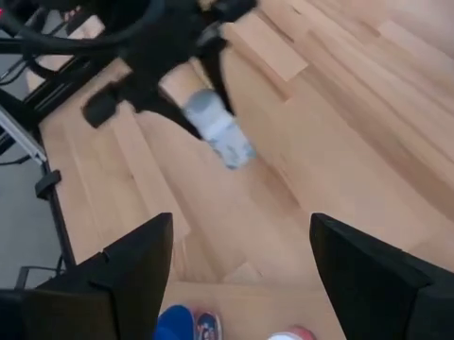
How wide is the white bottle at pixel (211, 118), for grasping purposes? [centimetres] Best guess: 3 cm.
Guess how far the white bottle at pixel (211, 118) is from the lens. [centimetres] Looks like 30 cm.
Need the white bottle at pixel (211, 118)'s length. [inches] around 4 in
